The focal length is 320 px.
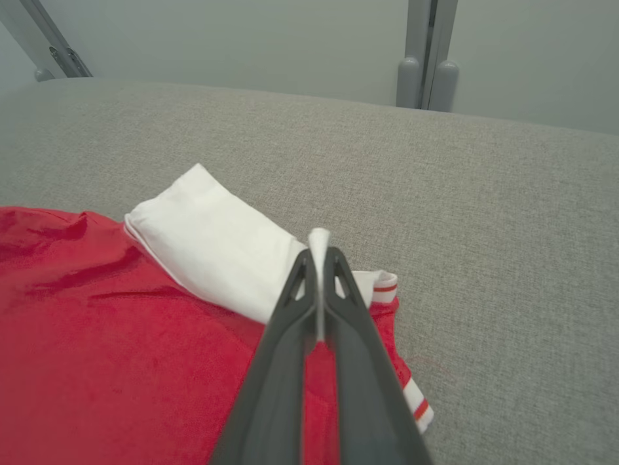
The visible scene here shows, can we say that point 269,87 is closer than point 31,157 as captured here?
No

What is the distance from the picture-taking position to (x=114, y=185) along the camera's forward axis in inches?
11.47

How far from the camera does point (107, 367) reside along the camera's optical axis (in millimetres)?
192

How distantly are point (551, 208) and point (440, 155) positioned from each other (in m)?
0.089

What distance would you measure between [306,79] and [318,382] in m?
0.698

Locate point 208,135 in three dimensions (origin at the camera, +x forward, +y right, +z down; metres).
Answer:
(0.321, -0.100, -0.096)

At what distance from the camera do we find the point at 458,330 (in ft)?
0.591

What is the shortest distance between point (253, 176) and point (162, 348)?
0.148 meters

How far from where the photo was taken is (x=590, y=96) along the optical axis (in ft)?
1.686

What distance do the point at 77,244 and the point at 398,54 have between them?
0.607 meters

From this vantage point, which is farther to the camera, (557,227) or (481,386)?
(557,227)

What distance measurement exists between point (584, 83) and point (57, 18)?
1.240m

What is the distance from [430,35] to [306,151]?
17.65 inches

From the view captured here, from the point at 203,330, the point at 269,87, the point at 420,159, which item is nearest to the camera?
the point at 203,330

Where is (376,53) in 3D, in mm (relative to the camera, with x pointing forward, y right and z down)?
(618, 129, -343)

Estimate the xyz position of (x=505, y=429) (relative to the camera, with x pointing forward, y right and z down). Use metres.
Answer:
(0.152, 0.094, 0.094)

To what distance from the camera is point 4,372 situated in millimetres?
203

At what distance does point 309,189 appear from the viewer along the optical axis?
0.256 m

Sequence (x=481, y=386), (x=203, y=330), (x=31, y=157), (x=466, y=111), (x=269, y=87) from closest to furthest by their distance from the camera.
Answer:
(x=481, y=386), (x=203, y=330), (x=31, y=157), (x=466, y=111), (x=269, y=87)

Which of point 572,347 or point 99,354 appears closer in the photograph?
point 572,347

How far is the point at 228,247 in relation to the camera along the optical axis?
0.137 m

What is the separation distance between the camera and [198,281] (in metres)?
0.138

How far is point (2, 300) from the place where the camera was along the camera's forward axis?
0.232 m
